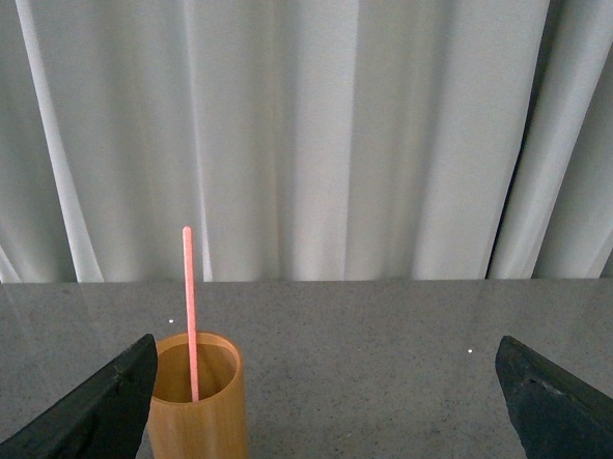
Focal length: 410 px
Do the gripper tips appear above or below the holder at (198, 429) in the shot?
Above.
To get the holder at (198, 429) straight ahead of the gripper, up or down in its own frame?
Down.
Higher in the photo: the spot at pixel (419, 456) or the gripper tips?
The gripper tips.
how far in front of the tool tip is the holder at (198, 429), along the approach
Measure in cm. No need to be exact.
12 cm.
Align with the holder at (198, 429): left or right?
Left.
